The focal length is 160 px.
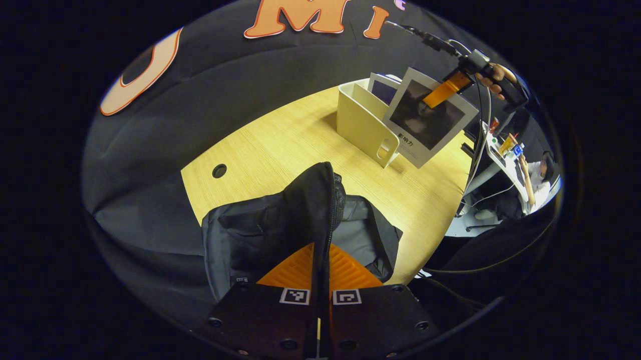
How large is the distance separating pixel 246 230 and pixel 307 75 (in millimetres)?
671

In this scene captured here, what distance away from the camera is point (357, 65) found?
575 millimetres

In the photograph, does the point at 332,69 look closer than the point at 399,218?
No

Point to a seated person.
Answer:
(536, 180)

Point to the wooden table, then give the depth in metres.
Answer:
[280, 145], 0.523 metres

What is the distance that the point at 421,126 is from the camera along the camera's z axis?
10.99 inches

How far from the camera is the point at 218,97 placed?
36.2cm

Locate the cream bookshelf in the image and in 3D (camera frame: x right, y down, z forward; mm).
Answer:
(363, 124), at (126, -189, 412)

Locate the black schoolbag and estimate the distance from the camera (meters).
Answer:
[280,220], 0.341 meters

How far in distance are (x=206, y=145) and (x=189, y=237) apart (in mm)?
422

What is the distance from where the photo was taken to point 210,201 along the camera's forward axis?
16.68 inches

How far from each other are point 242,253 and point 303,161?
1.122ft

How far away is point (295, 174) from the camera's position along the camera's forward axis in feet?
1.527

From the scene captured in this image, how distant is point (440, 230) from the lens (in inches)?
15.02

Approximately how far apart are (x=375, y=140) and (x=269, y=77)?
0.436 meters

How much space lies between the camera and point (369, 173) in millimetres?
471

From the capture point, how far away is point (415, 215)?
16.05 inches

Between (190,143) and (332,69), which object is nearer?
(190,143)

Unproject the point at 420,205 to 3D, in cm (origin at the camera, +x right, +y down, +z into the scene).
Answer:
(31.8, 7.8, 42.1)

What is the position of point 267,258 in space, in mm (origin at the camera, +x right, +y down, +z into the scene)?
(-108, 180, 294)

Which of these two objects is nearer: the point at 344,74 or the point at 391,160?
the point at 391,160
